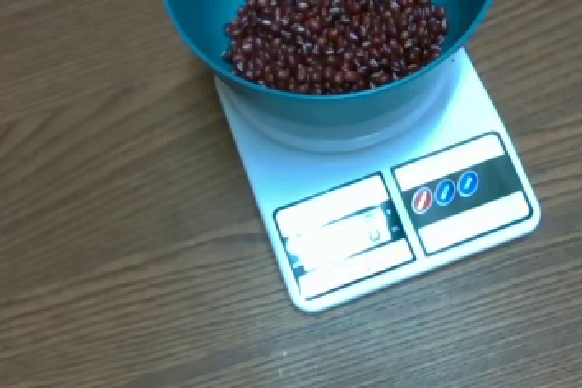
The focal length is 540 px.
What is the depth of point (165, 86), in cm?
36.2
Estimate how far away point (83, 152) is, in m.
0.35
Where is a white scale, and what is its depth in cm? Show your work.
Position in the image: (392, 206)
Edge pixels: (257, 199), (496, 111)
Apparent span = sqrt((496 - 257)^2 + (199 - 111)^2) = 255 px
Actual span: about 15.1 cm
Distance = focal length * actual span / apparent span = 540 * 15.1 / 255 = 32.0 cm
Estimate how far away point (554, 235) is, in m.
0.32
